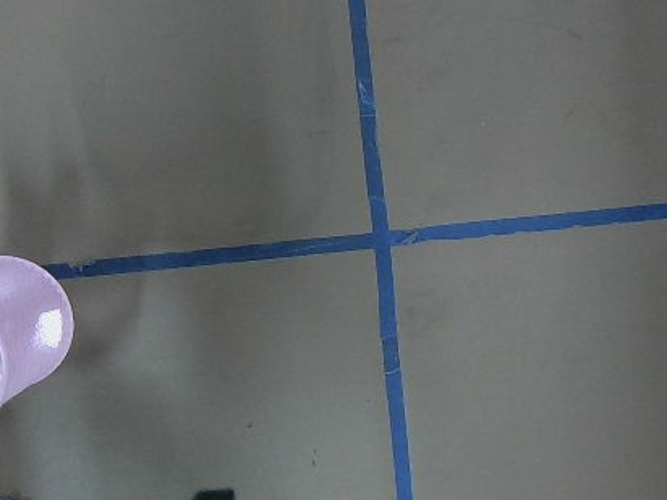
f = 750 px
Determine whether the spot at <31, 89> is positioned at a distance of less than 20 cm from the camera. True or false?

False.

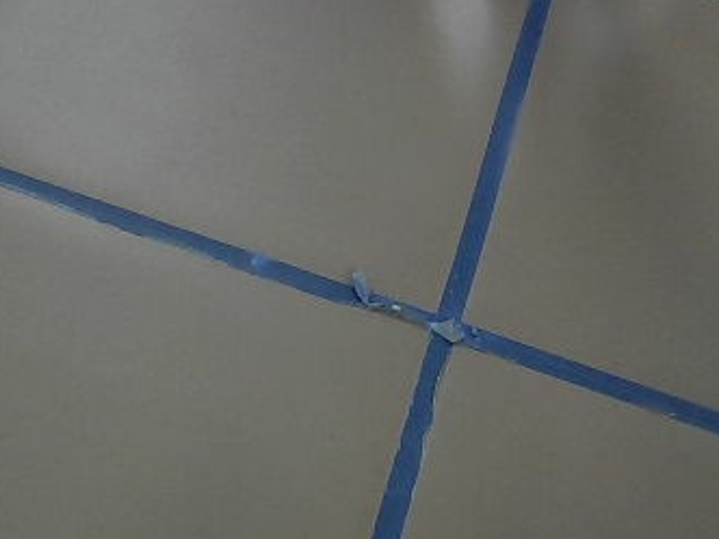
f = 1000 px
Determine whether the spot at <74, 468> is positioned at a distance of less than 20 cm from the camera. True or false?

False.

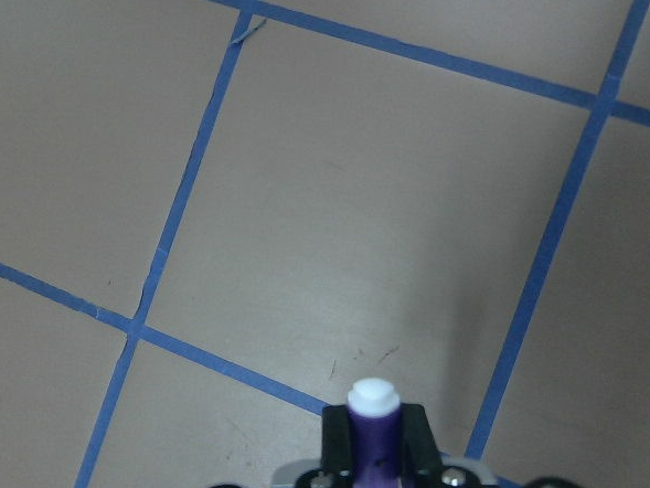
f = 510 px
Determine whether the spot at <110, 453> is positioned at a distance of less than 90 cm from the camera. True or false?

True.

